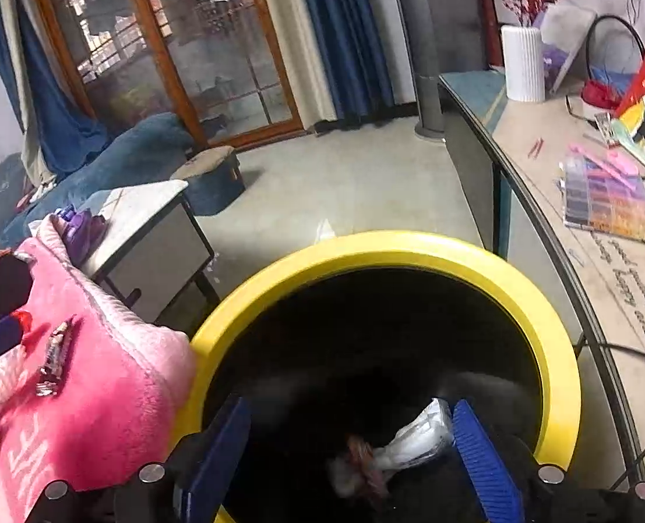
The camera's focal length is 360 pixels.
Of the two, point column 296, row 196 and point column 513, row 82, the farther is point column 296, row 196.
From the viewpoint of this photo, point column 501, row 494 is 6 centimeters away.
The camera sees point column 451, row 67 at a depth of 141 centimeters.
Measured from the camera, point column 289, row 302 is 31 centimeters away.
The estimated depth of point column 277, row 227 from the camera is 140 centimeters.
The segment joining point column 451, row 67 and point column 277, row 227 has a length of 109 centimeters.
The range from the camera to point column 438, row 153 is 154 centimeters.
